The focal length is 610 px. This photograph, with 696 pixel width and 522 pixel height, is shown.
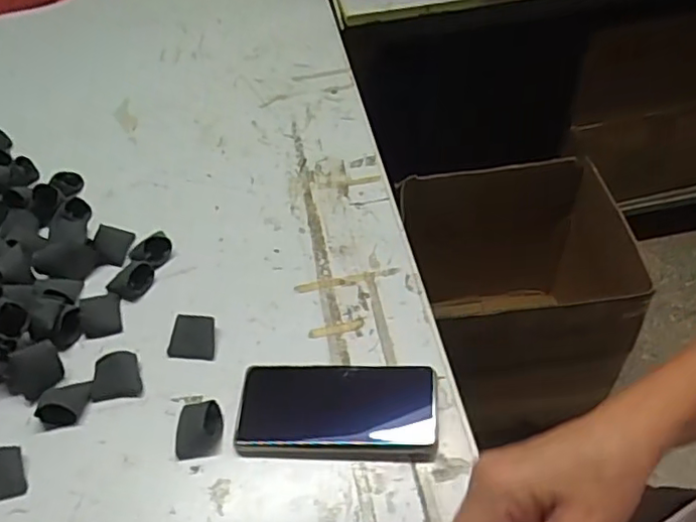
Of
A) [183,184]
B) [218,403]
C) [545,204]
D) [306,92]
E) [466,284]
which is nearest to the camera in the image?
[218,403]

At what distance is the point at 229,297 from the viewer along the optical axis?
0.587 m

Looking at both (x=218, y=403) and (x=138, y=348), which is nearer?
(x=218, y=403)

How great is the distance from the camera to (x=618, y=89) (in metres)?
1.210

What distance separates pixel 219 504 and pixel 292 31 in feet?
2.138

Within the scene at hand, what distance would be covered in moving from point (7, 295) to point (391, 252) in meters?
0.362

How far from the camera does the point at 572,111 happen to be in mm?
1289

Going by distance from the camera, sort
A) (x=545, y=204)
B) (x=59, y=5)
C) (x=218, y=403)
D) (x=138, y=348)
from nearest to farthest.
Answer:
1. (x=218, y=403)
2. (x=138, y=348)
3. (x=59, y=5)
4. (x=545, y=204)

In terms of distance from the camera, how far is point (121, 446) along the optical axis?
0.501 m

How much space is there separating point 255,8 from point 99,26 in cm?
28.9

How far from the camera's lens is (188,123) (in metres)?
0.761

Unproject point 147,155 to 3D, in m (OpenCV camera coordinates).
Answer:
(-0.235, -0.123, 0.715)

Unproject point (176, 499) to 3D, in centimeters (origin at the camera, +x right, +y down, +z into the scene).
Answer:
(-13.1, 18.3, 46.8)

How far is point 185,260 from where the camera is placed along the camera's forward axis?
0.619 m

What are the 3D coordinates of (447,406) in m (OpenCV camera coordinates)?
(0.082, 0.120, 0.497)

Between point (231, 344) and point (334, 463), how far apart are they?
0.150 meters

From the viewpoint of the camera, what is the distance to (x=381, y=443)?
47.8cm

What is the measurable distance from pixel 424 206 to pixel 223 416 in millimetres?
759

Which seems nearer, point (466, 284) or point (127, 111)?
point (127, 111)

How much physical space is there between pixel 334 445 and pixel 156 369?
0.179 metres

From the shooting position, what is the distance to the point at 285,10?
88.5cm

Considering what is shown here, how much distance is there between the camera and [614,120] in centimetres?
117.3

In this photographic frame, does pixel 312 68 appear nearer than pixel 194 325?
No
